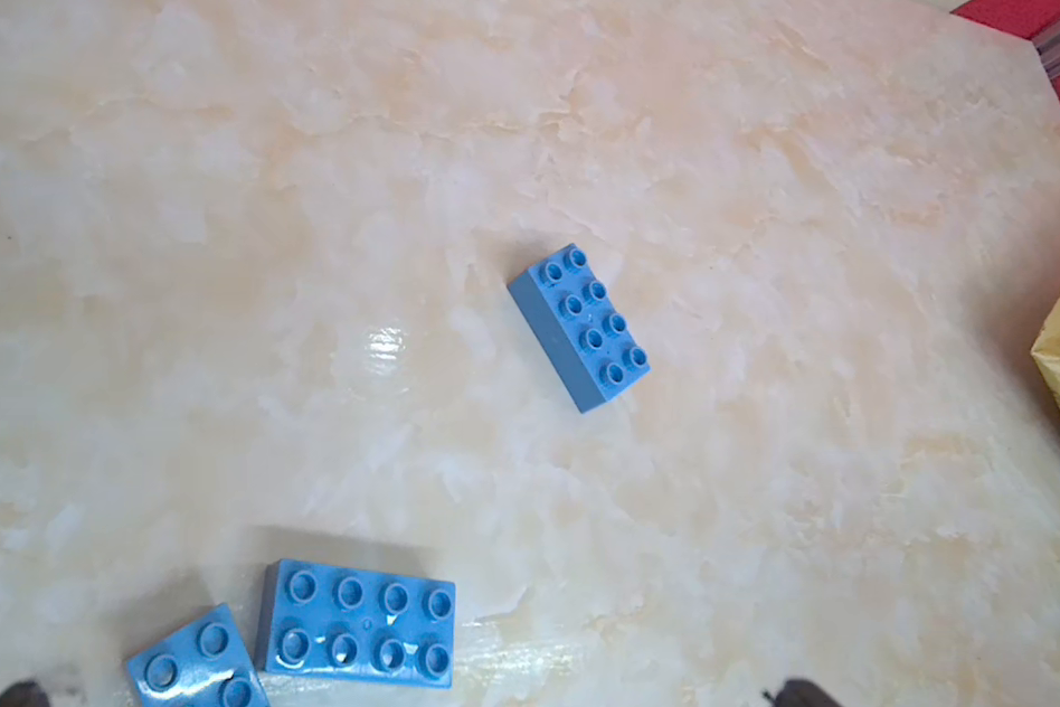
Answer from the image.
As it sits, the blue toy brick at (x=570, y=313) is 0.8 in tall.
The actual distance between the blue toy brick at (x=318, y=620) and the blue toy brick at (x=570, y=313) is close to 6.2 in.
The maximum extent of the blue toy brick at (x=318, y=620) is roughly 2.6 in.
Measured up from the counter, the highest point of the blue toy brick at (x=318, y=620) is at 0.9 in.
